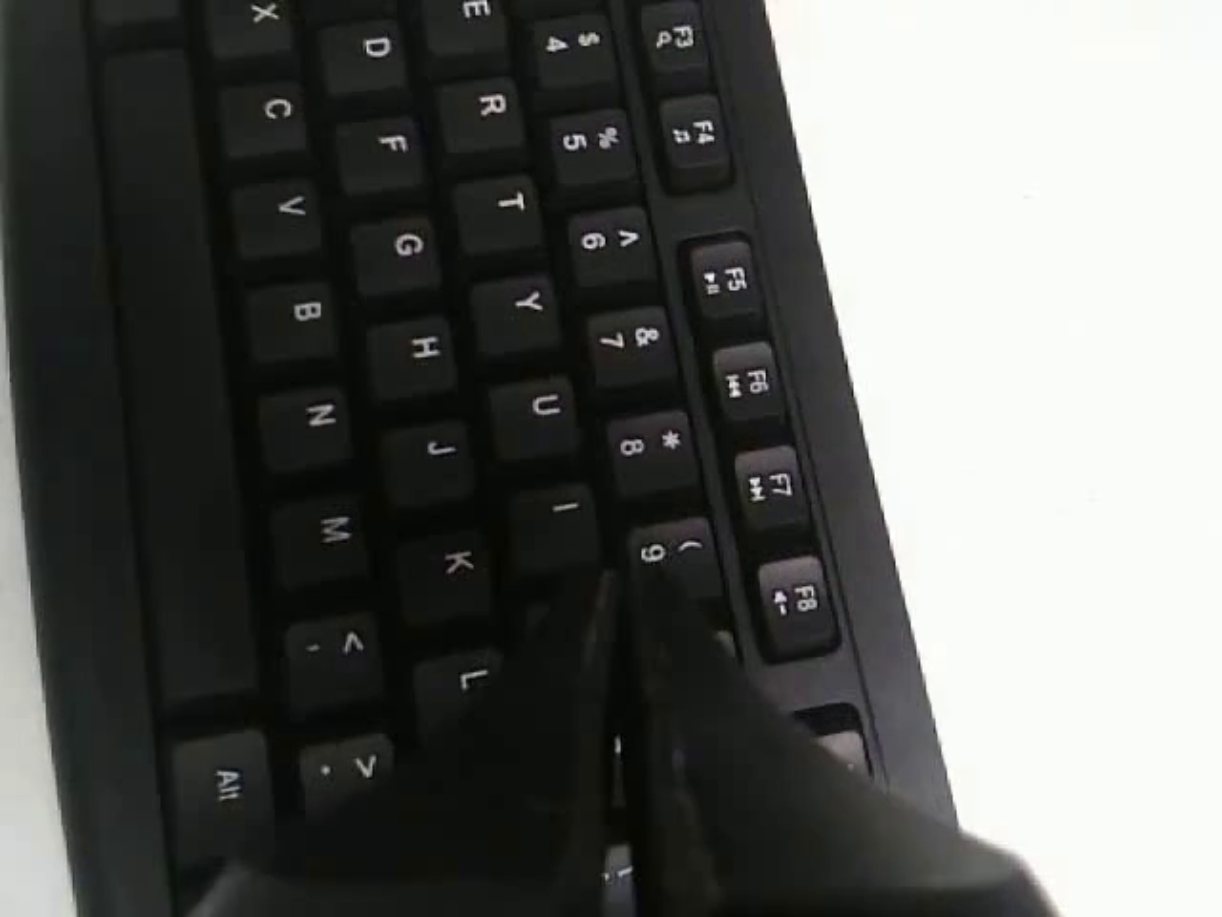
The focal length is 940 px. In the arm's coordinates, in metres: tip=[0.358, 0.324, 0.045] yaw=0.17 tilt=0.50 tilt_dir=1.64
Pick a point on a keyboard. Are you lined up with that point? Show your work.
Keyboard: at (422, 306)
Going straight down, the gripper lands at: (601, 654)
Gap right in the image ≈ -0.032 m
Gap up in the image ≈ 0.059 m
Image right, in the arm's axes = (cos(yaw), sin(yaw)) = (cos(0.17), sin(0.17)) = (0.986, 0.169)
Image up, in the arm's axes = (-sin(yaw), cos(yaw)) = (-0.169, 0.986)
Move = gap right × image right + gap up × image up = -0.032 × (0.986, 0.169) + 0.059 × (-0.169, 0.986) = (-0.042, 0.053) m
Goal = tip + move = (0.358, 0.324) + (-0.042, 0.053) = (0.316, 0.377) m
Length of the move = √((-0.042)² + 0.053²) = 0.068 m
Lined up (within 0.02 m)? 0.068 ≥ 0.02, so no
